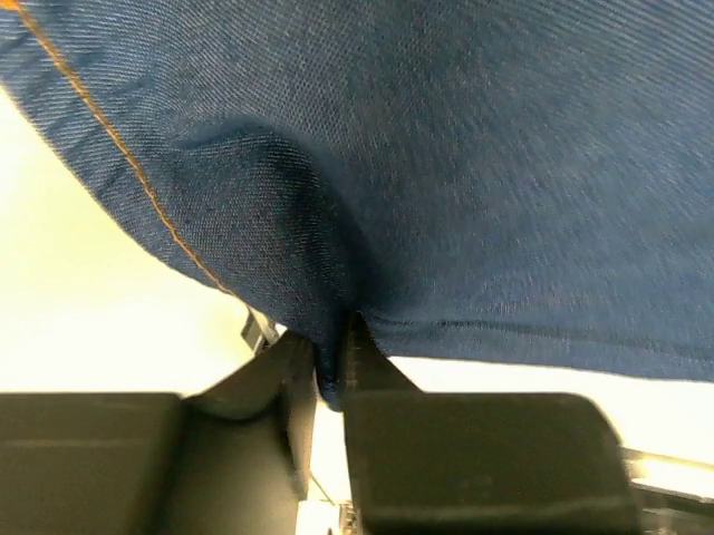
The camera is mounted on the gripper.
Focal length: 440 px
> How far is point (215,222) from me, looking through this camera?
12.0 cm
> Which has more distance from the camera: point (276,289) or point (585,76)?
Point (276,289)
> point (171,42) further from lens than point (549,281)
No
